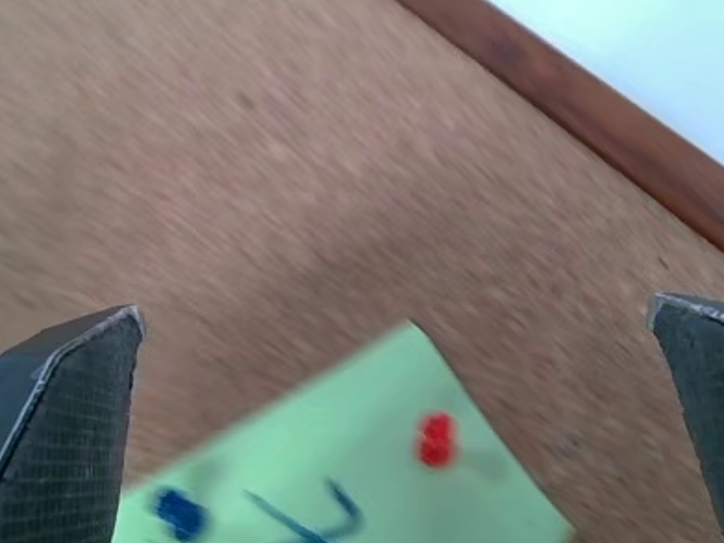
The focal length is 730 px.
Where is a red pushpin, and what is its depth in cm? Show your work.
Pixel: (436, 443)
Endpoints: (436, 414), (436, 467)
Span in the image = 467 - 414 = 53 px
Actual span: about 1.1 cm
Distance = focal length * actual span / span in the image = 730 * 1.1 / 53 = 15.2 cm
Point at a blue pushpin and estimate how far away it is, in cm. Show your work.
Pixel: (176, 508)
Endpoints: (158, 499), (201, 531)
Span in the image = sqrt((201 - 158)^2 + (531 - 499)^2) = 54 px
Actual span: about 1.1 cm
Distance = focal length * actual span / span in the image = 730 * 1.1 / 54 = 14.9 cm
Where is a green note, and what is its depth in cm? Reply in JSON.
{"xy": [456, 532], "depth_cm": 13.4}
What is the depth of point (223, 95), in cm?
20.1
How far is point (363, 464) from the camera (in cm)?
14.2
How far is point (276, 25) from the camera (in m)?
0.21
